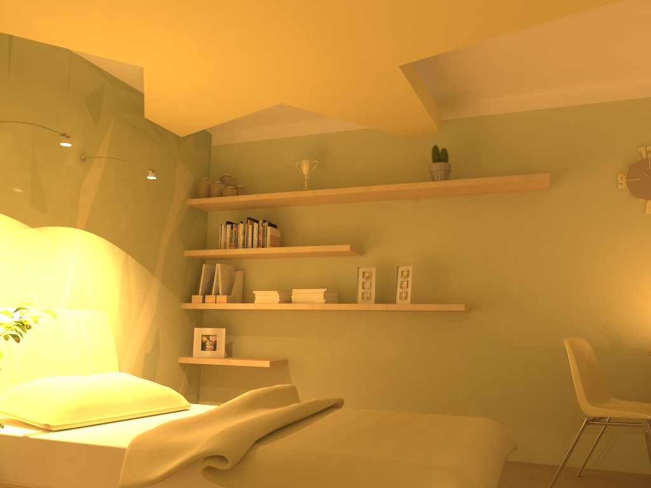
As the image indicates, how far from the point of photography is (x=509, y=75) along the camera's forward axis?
11.6 feet

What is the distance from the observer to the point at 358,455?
5.79ft

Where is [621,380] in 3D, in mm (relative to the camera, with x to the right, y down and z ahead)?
(1792, 829, 3413)

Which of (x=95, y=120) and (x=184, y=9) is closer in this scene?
(x=184, y=9)

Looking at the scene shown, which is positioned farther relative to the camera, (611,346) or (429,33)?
(611,346)

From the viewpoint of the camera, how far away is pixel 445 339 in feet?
12.5

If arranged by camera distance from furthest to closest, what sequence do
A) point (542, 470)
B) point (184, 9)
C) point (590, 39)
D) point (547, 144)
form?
point (547, 144) → point (542, 470) → point (590, 39) → point (184, 9)

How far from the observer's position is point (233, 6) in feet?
7.80

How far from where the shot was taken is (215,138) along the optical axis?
4707 millimetres

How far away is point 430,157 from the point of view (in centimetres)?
403

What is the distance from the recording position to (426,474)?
1.62 meters

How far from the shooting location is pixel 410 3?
233cm

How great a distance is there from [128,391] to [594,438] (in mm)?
2717

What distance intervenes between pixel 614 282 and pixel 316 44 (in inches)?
91.9

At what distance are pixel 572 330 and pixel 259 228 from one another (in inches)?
88.4

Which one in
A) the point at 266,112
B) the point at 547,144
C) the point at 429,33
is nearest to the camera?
the point at 429,33

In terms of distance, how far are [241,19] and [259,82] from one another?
0.66 meters

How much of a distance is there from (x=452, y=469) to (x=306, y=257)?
8.91 feet

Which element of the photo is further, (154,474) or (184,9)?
(184,9)

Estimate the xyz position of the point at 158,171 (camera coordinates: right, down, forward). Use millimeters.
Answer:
(-1196, -522, 4041)

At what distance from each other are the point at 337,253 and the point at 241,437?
2.24 m

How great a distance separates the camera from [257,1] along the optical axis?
2337mm

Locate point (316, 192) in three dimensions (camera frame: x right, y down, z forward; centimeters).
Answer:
(-7, -37, 398)
